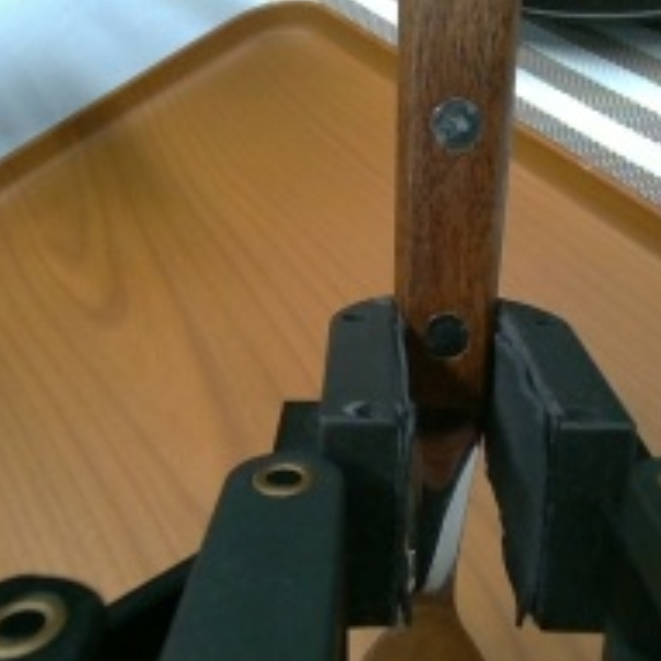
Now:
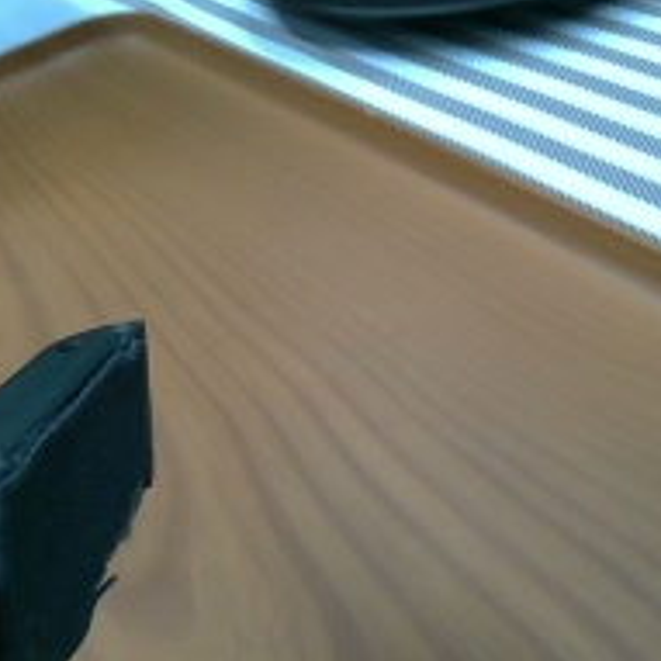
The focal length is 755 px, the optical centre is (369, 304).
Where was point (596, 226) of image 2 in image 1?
out of view
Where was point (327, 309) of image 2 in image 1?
hidden
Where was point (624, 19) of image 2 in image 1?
out of view
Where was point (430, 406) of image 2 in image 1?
out of view
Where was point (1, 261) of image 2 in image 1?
[185, 335]
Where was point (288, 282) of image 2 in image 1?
hidden
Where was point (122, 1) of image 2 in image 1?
out of view
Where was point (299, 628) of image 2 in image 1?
out of view
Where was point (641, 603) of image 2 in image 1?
out of view
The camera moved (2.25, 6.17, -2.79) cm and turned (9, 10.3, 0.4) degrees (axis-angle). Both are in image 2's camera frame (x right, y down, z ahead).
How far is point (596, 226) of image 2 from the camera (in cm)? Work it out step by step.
In image 1: out of view, so can't triangulate
Depth ≈ 21.2 cm
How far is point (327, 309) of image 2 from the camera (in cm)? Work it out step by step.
In image 1: hidden, so can't triangulate
Depth ≈ 21.4 cm
